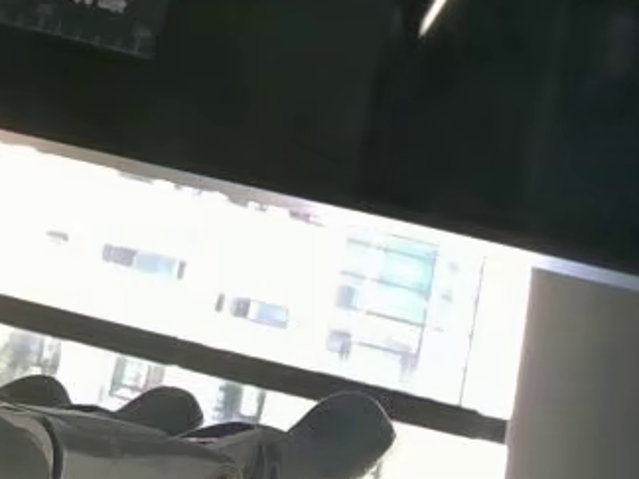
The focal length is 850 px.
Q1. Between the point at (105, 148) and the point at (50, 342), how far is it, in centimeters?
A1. 149.2

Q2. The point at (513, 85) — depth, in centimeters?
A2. 35.6

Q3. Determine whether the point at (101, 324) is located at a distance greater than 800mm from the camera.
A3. yep

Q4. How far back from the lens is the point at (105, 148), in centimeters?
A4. 33.3

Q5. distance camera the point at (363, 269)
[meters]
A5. 1.788

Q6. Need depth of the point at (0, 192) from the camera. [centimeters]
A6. 174.9

